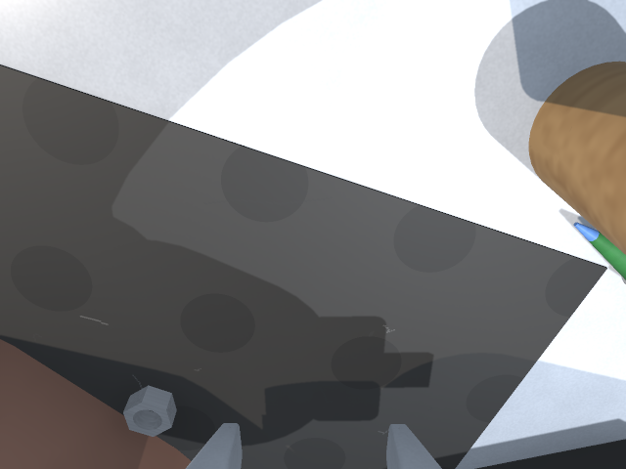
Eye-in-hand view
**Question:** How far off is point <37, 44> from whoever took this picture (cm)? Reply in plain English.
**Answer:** The estimated depth of point <37, 44> from the camera is 10.1 cm.

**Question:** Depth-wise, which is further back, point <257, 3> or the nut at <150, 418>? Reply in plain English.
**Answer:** Comparing the nut at <150, 418> and point <257, 3>, the more distant object is the nut at <150, 418>.

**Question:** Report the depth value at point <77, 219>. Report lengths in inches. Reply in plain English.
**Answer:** Point <77, 219> is at a depth of 4.7 in.

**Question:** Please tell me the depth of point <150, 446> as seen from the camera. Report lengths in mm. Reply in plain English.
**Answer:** Point <150, 446> is at a depth of 153 mm.

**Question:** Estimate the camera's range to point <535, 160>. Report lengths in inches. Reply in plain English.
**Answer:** The range from the camera to point <535, 160> is 4.3 in.

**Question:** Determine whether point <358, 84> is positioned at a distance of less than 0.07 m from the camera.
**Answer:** no

